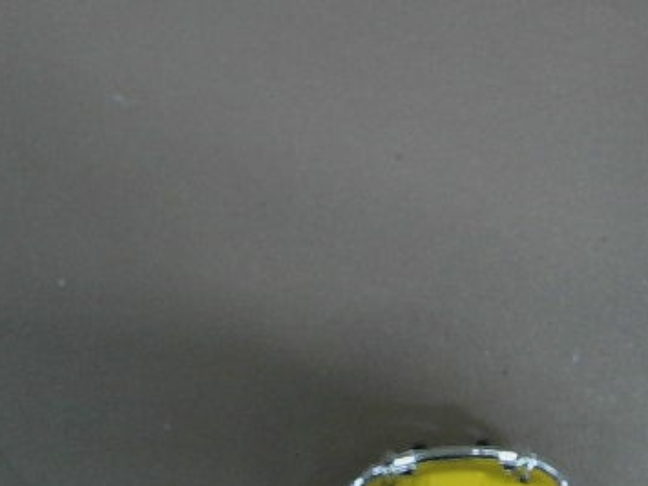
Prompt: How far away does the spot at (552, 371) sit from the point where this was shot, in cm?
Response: 16.8 cm

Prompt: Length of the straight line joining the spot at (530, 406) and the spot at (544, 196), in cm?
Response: 4.3 cm

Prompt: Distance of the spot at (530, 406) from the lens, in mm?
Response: 169 mm

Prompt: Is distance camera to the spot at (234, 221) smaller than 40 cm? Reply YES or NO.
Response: YES

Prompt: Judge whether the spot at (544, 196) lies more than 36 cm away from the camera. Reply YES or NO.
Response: NO

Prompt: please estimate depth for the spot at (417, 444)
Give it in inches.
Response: 6.7 in

